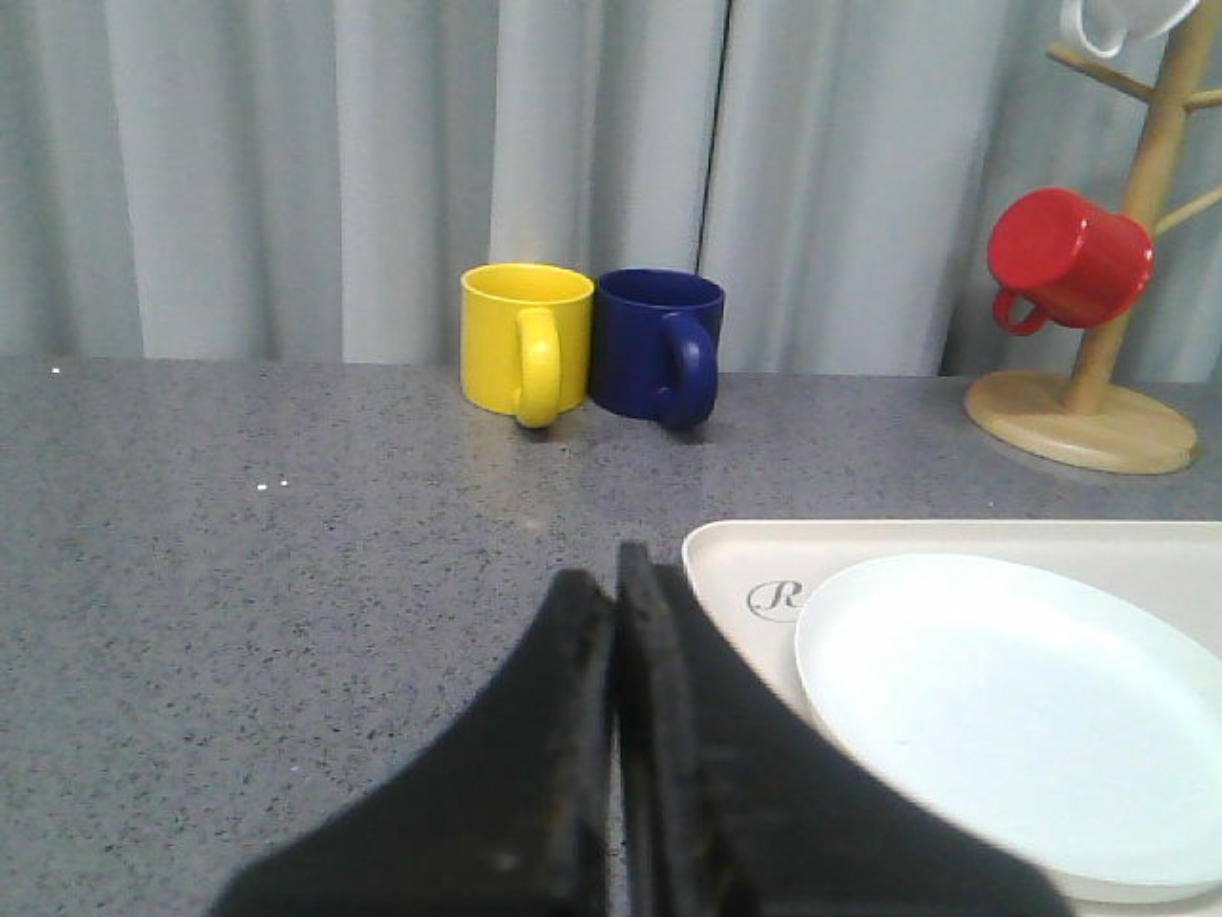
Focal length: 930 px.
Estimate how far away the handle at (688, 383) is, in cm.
59.2
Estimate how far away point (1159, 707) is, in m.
0.389
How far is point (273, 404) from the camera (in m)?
0.615
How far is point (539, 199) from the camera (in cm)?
64.4
